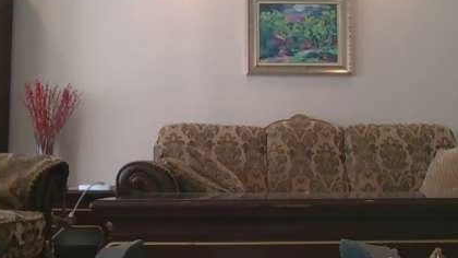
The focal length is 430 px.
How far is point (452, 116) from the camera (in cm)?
317.0
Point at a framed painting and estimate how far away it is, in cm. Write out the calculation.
Pixel: (298, 28)
Edge pixels: (249, 32), (350, 32)
Size in the image = 350 − 249 = 101 px
Physical size ≈ 76.0 cm
Distance from the camera = focal length × physical size ÷ size in the image = 430 × 76.0 ÷ 101 = 323.6 cm
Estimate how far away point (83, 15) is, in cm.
323.0
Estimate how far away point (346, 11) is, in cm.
321.9
